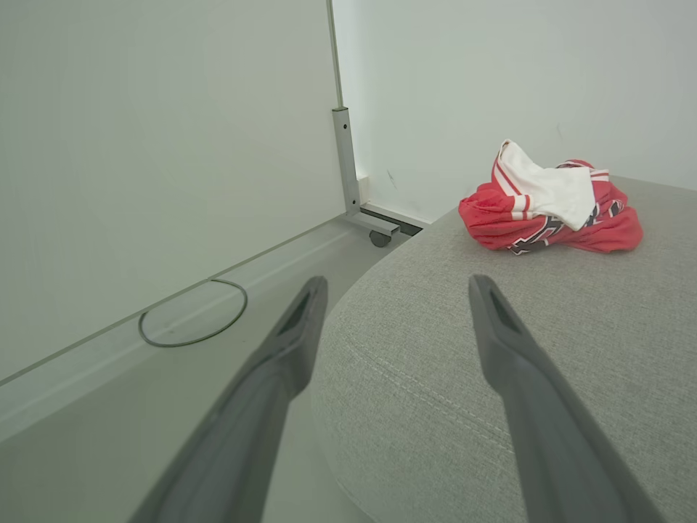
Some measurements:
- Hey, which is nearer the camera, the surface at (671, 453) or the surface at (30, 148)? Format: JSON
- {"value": "surface at (671, 453)"}
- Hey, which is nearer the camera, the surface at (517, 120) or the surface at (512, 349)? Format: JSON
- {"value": "surface at (512, 349)"}
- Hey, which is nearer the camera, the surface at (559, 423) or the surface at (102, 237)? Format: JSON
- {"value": "surface at (559, 423)"}
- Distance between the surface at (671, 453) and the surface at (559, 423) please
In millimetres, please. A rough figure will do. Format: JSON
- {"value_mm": 202}
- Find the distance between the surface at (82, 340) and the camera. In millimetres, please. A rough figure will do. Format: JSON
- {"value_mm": 767}
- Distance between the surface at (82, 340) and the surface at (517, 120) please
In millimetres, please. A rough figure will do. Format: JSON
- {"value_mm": 1018}
